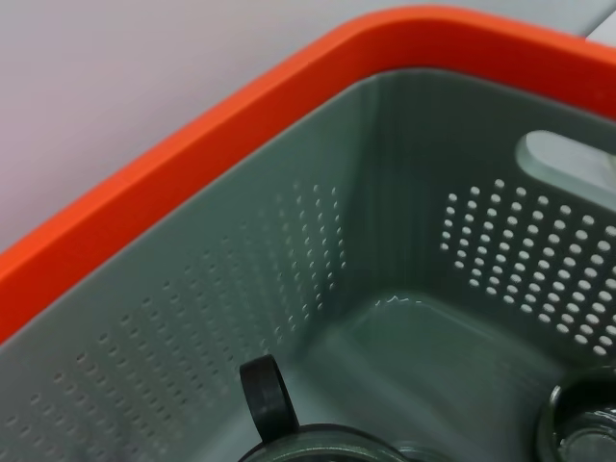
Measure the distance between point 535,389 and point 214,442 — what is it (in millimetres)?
177

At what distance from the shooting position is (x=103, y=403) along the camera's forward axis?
236 millimetres

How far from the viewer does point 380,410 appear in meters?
0.33

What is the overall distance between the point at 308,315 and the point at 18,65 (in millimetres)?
196

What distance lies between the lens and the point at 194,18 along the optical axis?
8.80 inches

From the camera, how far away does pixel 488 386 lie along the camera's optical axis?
327mm

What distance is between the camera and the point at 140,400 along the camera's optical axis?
25.4 cm

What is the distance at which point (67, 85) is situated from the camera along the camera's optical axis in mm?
202

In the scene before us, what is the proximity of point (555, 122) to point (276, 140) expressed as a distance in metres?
0.11

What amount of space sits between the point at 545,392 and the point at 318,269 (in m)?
0.14

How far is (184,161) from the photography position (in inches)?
7.98

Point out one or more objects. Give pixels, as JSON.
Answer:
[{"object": "dark cup handle", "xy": [265, 398]}]

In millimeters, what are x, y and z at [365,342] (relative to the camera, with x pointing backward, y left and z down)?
(-349, -38, 64)

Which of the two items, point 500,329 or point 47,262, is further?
point 500,329

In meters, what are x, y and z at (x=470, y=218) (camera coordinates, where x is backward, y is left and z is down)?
(-0.293, -0.084, -0.008)

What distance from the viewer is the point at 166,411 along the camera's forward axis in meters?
0.27

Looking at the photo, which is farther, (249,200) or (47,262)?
(249,200)
